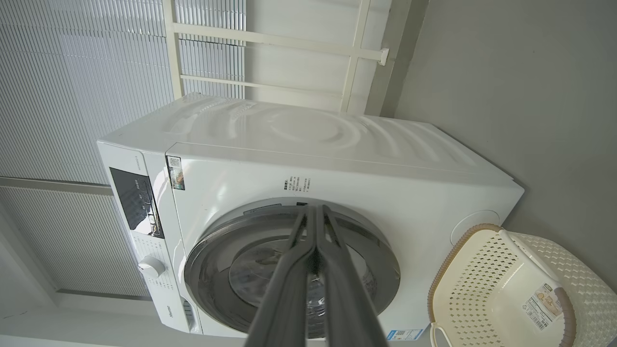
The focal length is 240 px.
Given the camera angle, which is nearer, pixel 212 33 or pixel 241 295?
pixel 241 295

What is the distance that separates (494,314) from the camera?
49.2 cm

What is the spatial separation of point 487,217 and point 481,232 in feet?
0.23

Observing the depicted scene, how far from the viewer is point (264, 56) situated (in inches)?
45.38

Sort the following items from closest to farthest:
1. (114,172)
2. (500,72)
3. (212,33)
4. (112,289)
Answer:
(114,172)
(500,72)
(212,33)
(112,289)

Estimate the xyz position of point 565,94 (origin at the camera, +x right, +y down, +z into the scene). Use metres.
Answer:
(0.473, -0.144, 0.399)

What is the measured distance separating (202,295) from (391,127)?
0.65 m

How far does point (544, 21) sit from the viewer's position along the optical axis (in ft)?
1.44

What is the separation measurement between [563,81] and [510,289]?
0.42m

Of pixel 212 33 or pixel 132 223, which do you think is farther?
pixel 212 33

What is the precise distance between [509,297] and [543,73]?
1.525 feet

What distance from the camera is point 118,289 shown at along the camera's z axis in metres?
1.86

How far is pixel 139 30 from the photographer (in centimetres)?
107.8

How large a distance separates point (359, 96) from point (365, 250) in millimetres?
962

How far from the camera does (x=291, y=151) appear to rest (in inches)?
18.45

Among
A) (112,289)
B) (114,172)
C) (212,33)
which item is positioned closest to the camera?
(114,172)

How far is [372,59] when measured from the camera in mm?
1104

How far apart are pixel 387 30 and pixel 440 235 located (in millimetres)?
1004

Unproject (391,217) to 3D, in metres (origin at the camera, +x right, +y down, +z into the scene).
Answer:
(0.173, 0.089, 0.474)

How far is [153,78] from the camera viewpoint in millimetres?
1178

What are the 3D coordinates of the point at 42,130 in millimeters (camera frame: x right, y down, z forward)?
(-1492, -244, 1267)

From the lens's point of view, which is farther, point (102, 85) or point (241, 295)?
point (102, 85)

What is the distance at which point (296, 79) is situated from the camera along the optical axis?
1.21m
